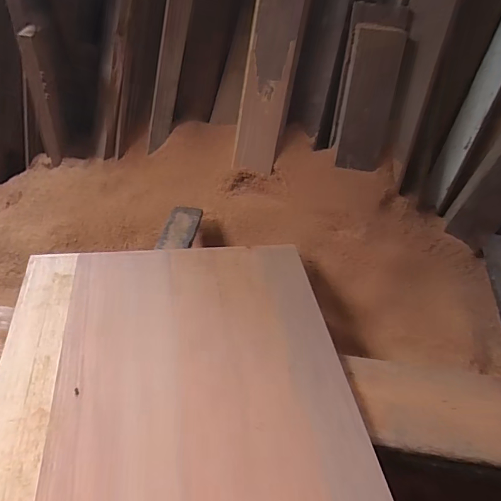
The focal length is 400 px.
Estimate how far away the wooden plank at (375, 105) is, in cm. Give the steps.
Opposite edges: (382, 25), (356, 170)
Real size ≈ 39.6 cm
Size in pixels = √((382 - 356)² + (170 - 25)²) = 147 px
Depth = focal length × real size / size in pixels = 400 × 39.6 / 147 = 107.8 cm
